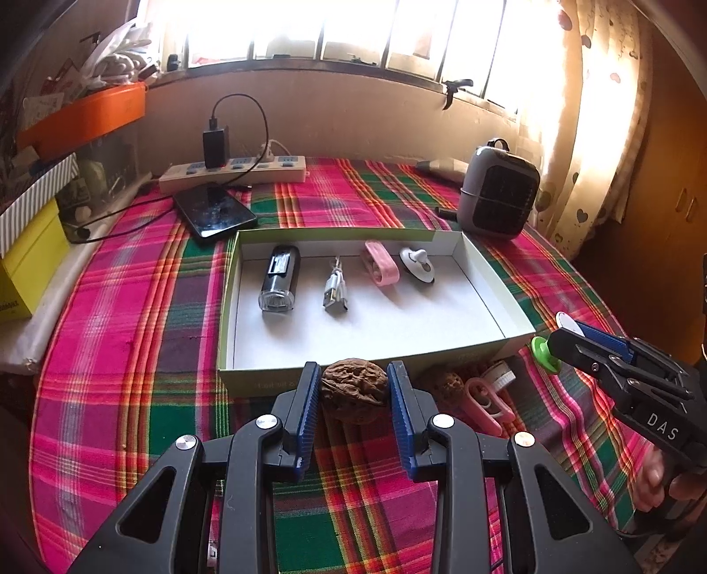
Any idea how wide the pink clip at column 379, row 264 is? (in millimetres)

Roughly 27 mm.

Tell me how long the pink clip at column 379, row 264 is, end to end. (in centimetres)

Roughly 5 cm.

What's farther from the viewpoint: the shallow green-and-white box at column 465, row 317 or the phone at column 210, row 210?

The phone.

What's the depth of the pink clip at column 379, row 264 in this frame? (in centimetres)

Roughly 24 cm.

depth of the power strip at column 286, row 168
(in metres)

Roughly 0.39 m.

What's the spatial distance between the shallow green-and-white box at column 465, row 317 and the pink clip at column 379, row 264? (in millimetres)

Roughly 97 mm.

